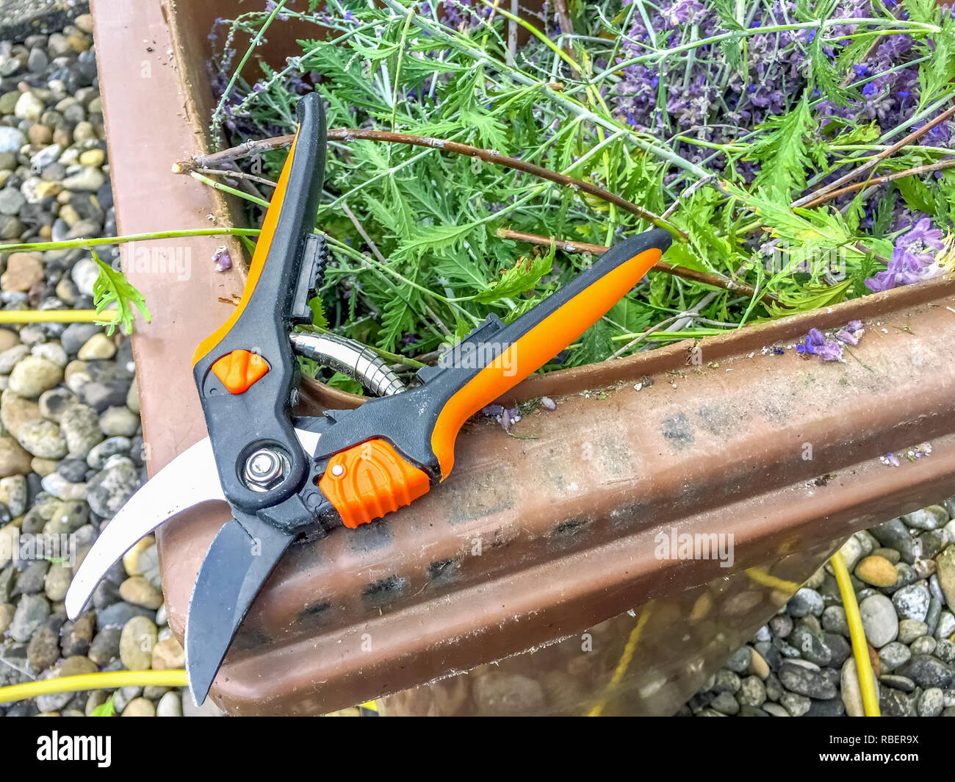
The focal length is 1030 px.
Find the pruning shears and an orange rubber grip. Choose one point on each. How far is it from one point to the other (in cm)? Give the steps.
Pruning shears: at (338, 442), depth ≈ 30.7 cm
Orange rubber grip: at (534, 351), depth ≈ 31.2 cm
Gap in the image plane ≈ 6.5 cm
Depth gap = 31.2 − 30.7 = 0.5 cm
Distance = √(gap in the image plane² + depth gap²) = √(6.5² + 0.5²) = 6.5 cm
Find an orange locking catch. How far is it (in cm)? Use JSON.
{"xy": [371, 482], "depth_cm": 29.6}
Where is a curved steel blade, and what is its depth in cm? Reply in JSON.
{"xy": [228, 594], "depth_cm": 29.2}
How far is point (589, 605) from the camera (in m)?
0.33
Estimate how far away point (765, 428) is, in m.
0.33
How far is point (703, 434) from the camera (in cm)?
32.3
